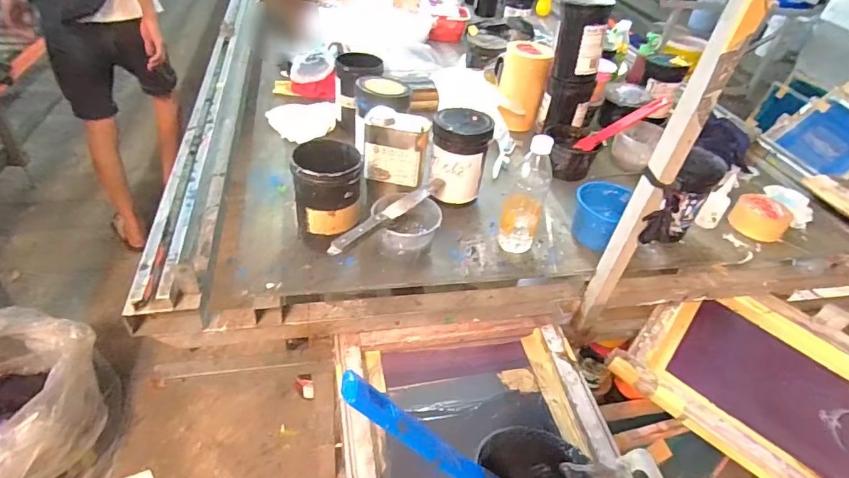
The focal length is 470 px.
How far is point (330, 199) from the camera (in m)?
0.729
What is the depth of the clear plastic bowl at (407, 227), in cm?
81.7
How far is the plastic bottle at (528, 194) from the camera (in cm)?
81.2
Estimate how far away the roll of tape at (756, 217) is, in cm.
99.1
